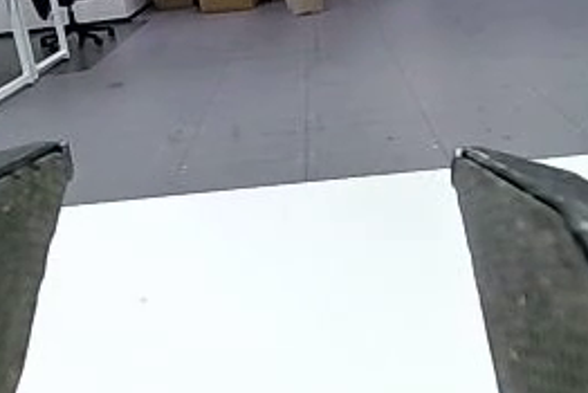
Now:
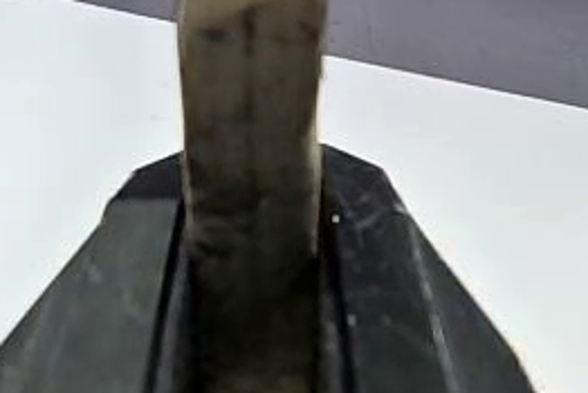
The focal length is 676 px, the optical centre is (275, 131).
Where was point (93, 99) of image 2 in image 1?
[80, 300]
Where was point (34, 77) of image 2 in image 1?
hidden
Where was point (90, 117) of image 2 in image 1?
[76, 319]
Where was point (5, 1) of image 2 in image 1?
hidden
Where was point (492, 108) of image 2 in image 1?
hidden
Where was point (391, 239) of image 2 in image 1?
on the gripper
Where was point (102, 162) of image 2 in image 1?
[84, 363]
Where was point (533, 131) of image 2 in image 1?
hidden
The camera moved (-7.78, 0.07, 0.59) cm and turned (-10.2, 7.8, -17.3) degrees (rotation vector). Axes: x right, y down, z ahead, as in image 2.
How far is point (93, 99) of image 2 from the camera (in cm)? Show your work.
In image 1: (80, 300)
Lens distortion: small
Corrected for the turn = (80, 300) rotated by (10.2, -7.8, 17.3) degrees = (-44, 102)
Shift in x = -44 − 93 = -137 px
Pixels from centre = -44 − 275 = -319 px
Depth = (focal length × move right − pixels from centre × move ahead) / shift = (676 × (-7.78) − (-319) × 0.59) / (-137) = (-5259.28 − (-188.21)) / (-137) = -5071.07 / (-137) = 37.0 cm
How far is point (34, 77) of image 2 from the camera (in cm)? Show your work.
In image 1: hidden, so can't triangulate
Depth by eye ≈ 37.9 cm
